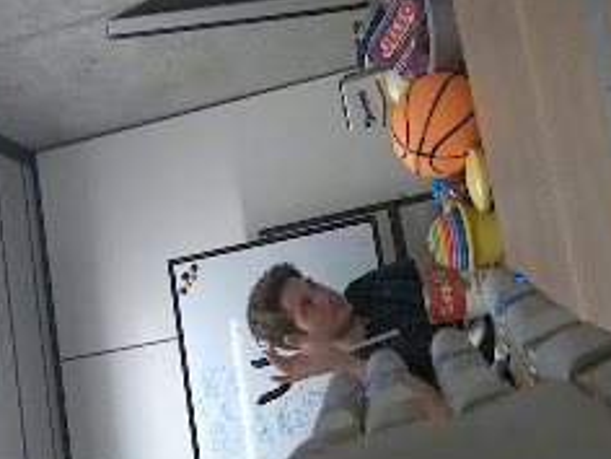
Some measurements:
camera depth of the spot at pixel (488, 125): 0.500 metres
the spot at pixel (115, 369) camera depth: 2.283 metres
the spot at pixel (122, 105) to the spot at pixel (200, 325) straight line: 0.867 metres
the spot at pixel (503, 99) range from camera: 0.442 metres
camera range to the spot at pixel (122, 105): 2.260 metres
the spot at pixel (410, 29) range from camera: 0.755 metres
